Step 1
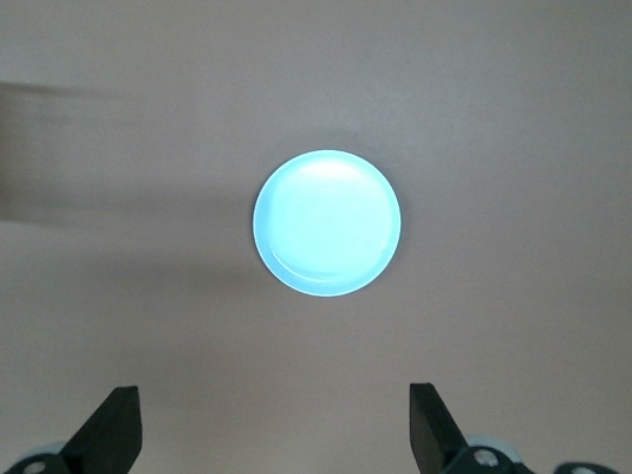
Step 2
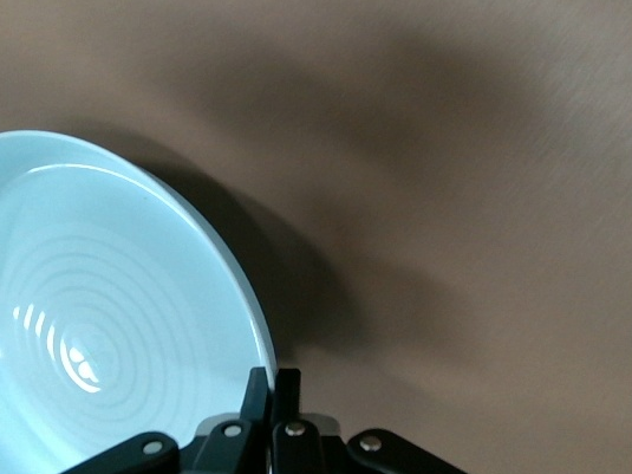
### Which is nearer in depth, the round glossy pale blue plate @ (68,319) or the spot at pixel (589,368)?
the spot at pixel (589,368)

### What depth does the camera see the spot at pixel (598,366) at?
161mm

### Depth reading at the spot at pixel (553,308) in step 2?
159mm

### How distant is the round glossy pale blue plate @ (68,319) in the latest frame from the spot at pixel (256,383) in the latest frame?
100mm

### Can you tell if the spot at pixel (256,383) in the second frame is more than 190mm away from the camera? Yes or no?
no

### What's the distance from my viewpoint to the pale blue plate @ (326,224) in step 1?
591mm

